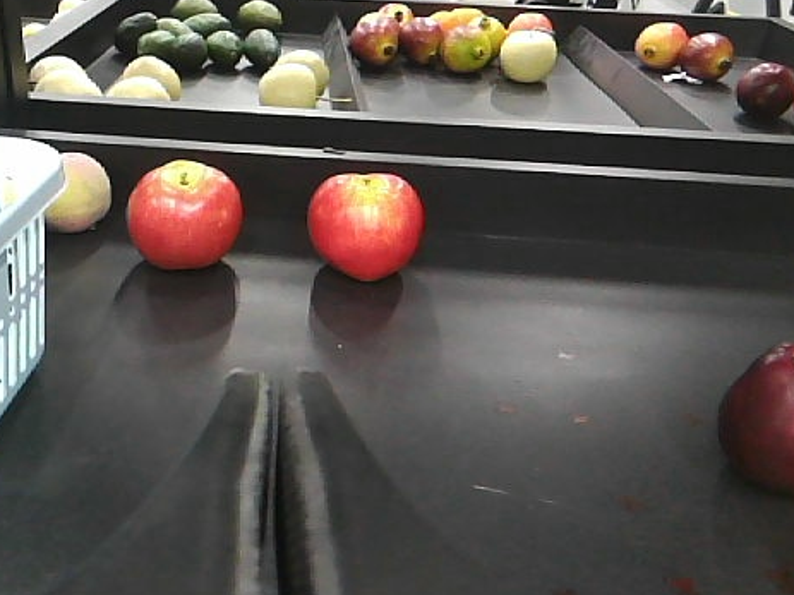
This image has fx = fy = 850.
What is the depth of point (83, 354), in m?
0.615
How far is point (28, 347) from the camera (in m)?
0.560
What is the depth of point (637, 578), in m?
0.443
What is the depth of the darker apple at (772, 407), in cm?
48.2
